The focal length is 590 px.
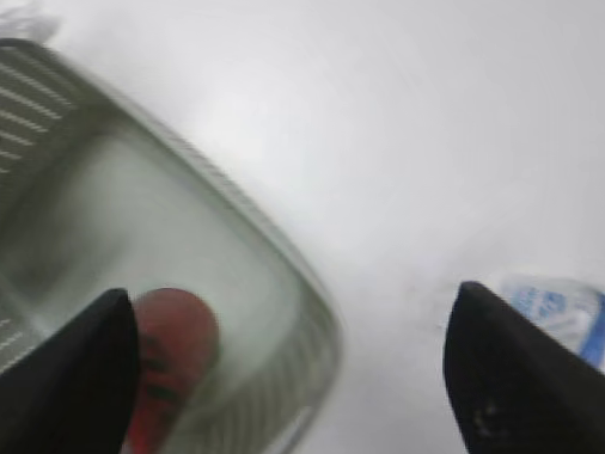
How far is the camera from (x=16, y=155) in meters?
0.341

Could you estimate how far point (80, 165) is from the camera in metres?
0.361

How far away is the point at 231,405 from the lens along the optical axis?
14.37 inches

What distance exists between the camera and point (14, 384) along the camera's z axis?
8.4 centimetres

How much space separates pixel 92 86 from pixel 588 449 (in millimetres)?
335

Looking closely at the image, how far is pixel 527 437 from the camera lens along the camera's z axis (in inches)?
3.55

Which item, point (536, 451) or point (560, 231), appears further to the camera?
point (560, 231)

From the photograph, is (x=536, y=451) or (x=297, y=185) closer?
(x=536, y=451)

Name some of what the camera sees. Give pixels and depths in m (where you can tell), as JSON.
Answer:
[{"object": "basket", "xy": [306, 294], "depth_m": 0.366}, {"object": "cola", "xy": [163, 360]}]

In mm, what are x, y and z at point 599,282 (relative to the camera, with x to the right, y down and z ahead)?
(186, 35, 372)

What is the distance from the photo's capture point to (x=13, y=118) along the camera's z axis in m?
0.327

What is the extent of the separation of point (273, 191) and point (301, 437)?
15.3 cm

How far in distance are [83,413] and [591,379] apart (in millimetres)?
76

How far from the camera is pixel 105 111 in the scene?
14.17 inches

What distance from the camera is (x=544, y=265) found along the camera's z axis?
371mm

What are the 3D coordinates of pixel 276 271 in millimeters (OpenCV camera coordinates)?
(-16, 28, 366)

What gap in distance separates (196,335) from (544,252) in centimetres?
21.9
